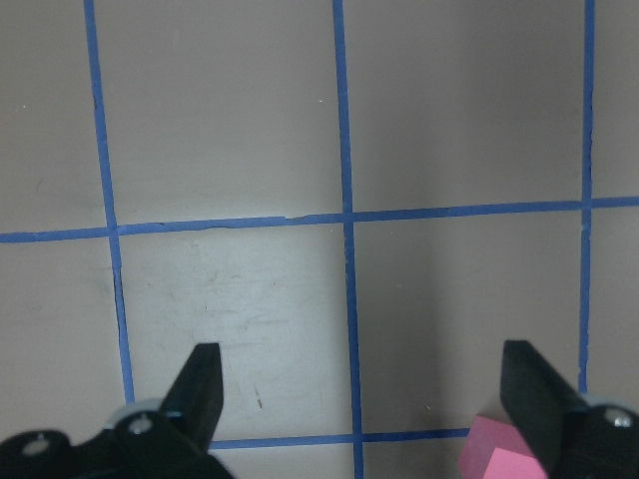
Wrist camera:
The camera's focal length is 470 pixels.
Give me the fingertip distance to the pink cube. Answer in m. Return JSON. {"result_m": 0.349}
